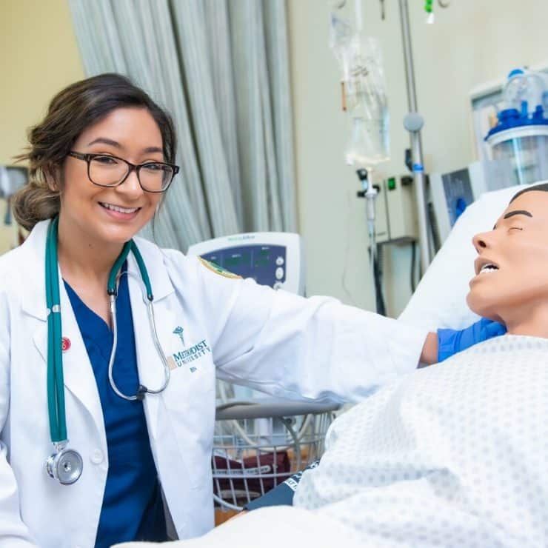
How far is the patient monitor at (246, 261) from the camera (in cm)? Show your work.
Endpoints: (187, 250), (304, 281)
Real span ~ 33.8 cm
Span in pixels = sqrt((304 - 187)**2 + (281 - 250)**2) = 121 px
Focal length ~ 650 px
Depth = focal length * real span / span in pixels = 650 * 33.8 / 121 = 181.6 cm
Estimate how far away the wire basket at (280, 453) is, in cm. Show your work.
Endpoints: (216, 411), (336, 410)
Real span ~ 27.1 cm
Span in pixels = sqrt((336 - 216)**2 + (411 - 410)**2) = 120 px
Depth = focal length * real span / span in pixels = 650 * 27.1 / 120 = 146.8 cm
